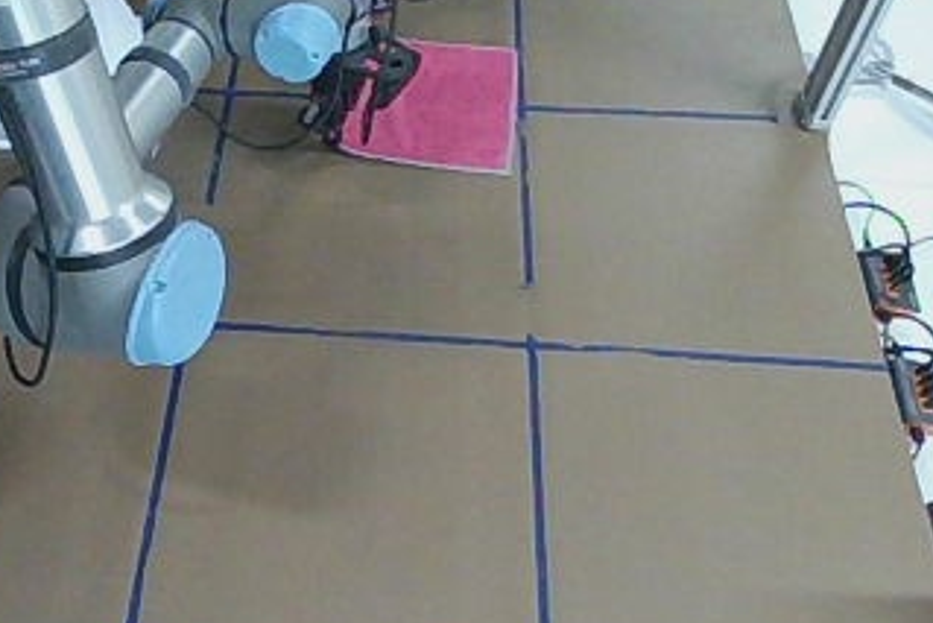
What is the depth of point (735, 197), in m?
1.371
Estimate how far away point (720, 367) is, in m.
1.218
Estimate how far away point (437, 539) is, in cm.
109.4
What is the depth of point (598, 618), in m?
1.049
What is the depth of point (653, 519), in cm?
110.9
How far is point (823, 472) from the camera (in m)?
1.140
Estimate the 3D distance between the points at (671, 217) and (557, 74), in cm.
29.0
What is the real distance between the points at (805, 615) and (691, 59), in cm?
82.6
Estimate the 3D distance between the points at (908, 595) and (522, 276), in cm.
53.1
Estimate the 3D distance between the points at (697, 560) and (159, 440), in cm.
57.3
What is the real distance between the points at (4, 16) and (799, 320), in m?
0.961
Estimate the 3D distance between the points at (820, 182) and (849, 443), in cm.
39.8
